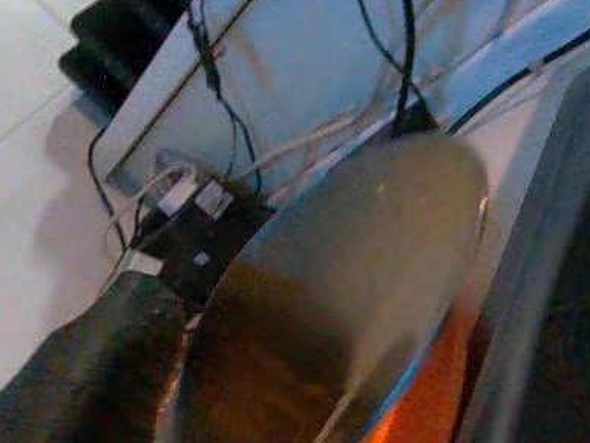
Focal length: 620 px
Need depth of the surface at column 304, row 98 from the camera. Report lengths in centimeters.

59.9 cm

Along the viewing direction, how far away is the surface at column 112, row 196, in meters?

0.877 m

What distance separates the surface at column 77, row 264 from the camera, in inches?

32.6 in

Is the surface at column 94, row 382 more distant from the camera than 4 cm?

Yep

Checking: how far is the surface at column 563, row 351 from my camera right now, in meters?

0.093 m

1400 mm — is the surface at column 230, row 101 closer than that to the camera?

Yep

